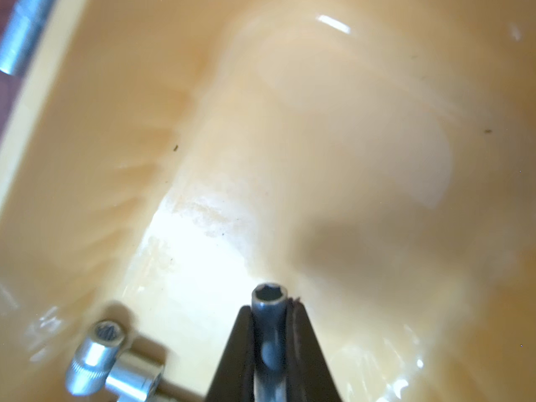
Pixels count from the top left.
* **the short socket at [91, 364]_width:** 17 mm
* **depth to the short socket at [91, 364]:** 125 mm
